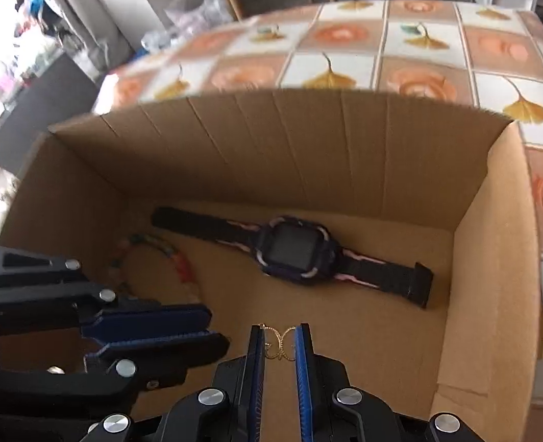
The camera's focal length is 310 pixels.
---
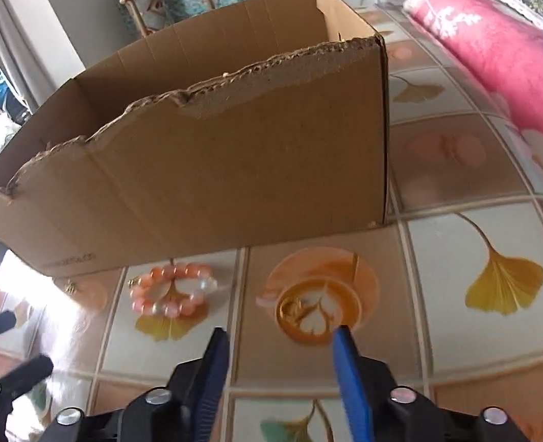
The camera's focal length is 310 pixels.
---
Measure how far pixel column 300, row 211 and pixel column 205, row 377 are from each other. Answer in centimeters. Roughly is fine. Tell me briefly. About 11 centimeters.
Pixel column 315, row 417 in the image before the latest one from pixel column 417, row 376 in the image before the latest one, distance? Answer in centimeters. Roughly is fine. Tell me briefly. Roughly 13 centimeters.
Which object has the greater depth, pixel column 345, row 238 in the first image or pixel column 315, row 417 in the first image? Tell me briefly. Looks like pixel column 345, row 238 in the first image.
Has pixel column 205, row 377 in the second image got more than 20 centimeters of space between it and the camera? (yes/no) no
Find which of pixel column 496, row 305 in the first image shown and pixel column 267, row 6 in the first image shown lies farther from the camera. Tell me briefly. Pixel column 267, row 6 in the first image shown is farther.
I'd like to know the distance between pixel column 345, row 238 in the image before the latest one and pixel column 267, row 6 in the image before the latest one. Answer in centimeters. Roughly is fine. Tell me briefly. Around 152 centimeters.
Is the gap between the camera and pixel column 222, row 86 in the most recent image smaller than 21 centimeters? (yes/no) yes
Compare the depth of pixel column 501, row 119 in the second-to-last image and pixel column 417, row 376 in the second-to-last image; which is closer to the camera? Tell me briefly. Pixel column 501, row 119 in the second-to-last image sits closer.
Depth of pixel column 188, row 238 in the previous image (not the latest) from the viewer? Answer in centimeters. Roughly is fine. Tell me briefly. It's roughly 24 centimeters from the lens.
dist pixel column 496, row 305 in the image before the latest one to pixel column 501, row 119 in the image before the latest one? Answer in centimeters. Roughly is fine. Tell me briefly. I get 7 centimeters.
